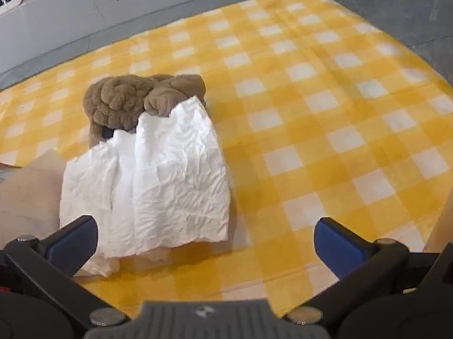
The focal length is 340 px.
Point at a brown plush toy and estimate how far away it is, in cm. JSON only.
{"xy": [113, 103], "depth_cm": 31.2}
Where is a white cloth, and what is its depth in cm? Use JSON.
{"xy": [153, 189], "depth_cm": 22.9}
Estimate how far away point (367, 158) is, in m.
0.26
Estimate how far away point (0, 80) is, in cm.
148.6
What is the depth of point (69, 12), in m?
1.44
